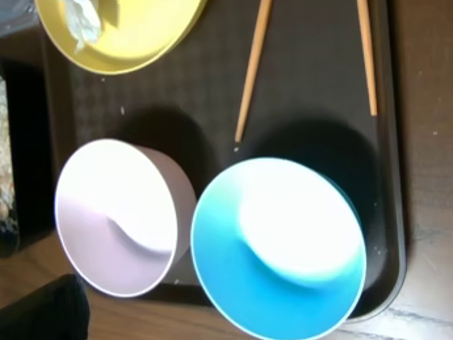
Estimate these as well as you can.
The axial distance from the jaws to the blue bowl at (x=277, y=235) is 19 cm.
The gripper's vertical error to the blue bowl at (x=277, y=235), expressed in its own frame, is 11 cm down.
